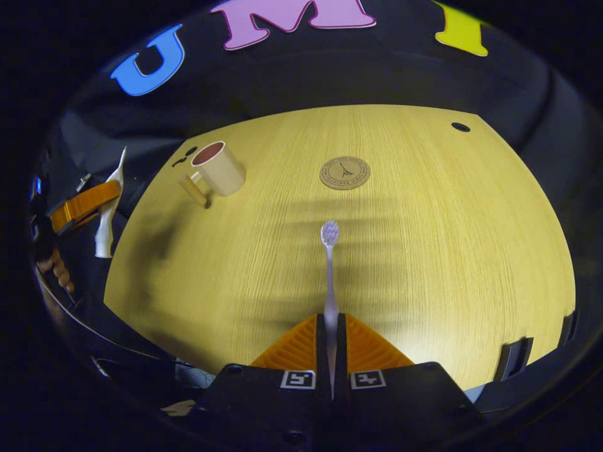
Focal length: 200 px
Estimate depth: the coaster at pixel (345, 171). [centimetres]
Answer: 34.1 centimetres.
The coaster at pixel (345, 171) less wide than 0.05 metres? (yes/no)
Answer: No.
